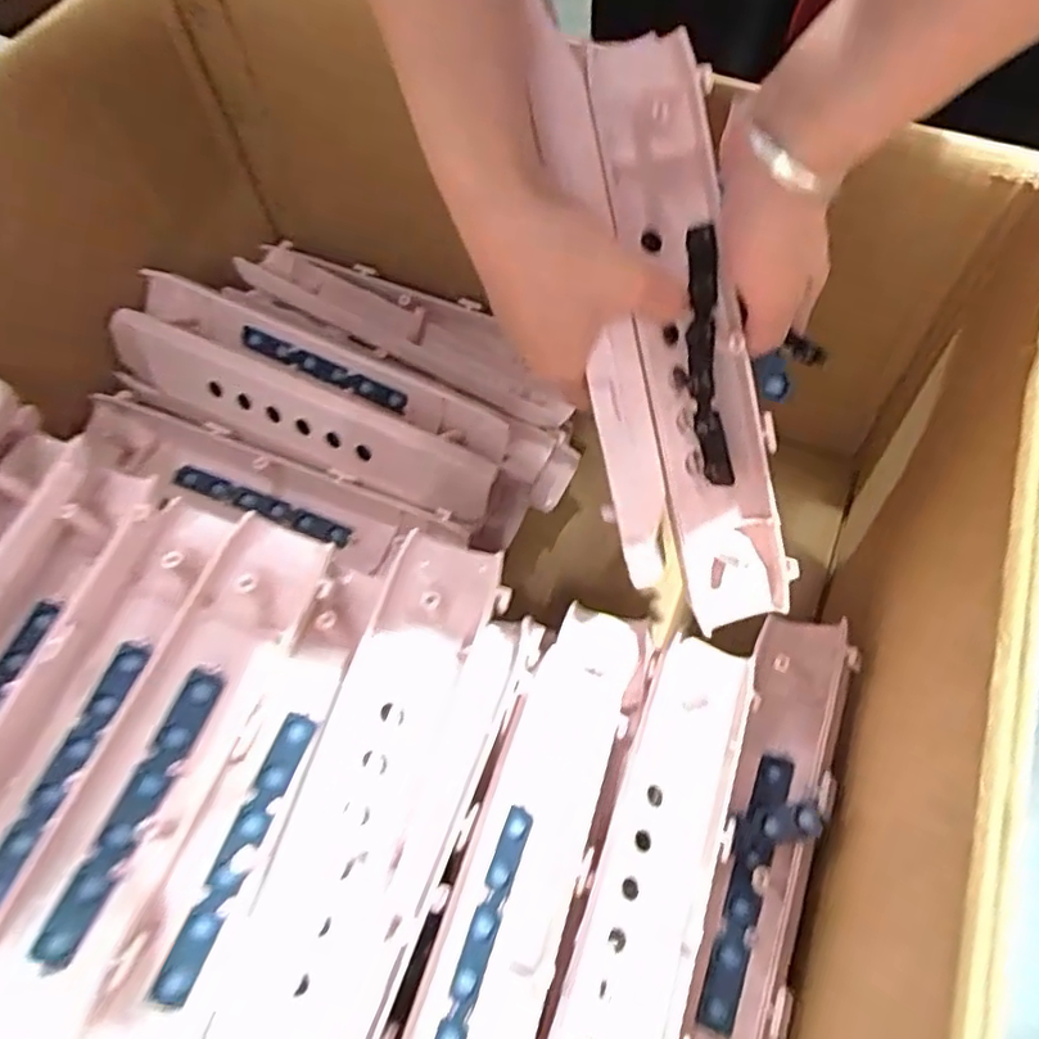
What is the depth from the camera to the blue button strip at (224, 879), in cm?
35.1
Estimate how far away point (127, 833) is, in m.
0.336
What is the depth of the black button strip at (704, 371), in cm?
37.7
